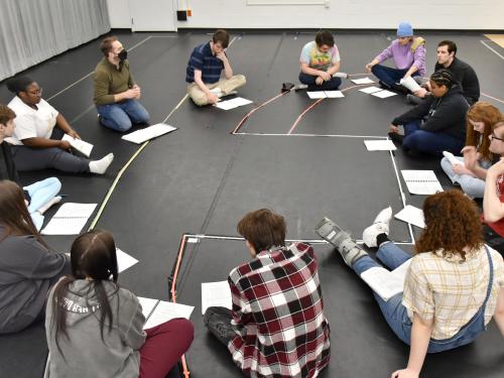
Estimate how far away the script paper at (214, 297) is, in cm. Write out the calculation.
Edge pixels: (203, 282), (203, 314)
Actual span ≈ 18.5 cm
Span in the image = 314 − 282 = 32 px
Focal length ≈ 440 px
Depth = focal length × actual span ÷ span in the image = 440 × 18.5 ÷ 32 = 254.4 cm
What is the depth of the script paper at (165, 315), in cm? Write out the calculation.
Edge pixels: (147, 319), (194, 307)
Actual span ≈ 27.0 cm
Span in the image = √((194 − 147)² + (319 − 307)²) = 49 px
Depth = focal length × actual span ÷ span in the image = 440 × 27.0 ÷ 49 = 242.4 cm
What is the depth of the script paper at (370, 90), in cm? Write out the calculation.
Edge pixels: (359, 90), (381, 89)
Actual span ≈ 29.6 cm
Span in the image = √((381 − 359)² + (90 − 89)²) = 22 px
Depth = focal length × actual span ÷ span in the image = 440 × 29.6 ÷ 22 = 592.0 cm
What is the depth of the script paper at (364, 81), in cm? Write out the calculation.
Edge pixels: (350, 80), (375, 81)
Actual span ≈ 34.5 cm
Span in the image = √((375 − 350)² + (81 − 80)²) = 25 px
Depth = focal length × actual span ÷ span in the image = 440 × 34.5 ÷ 25 = 607.2 cm
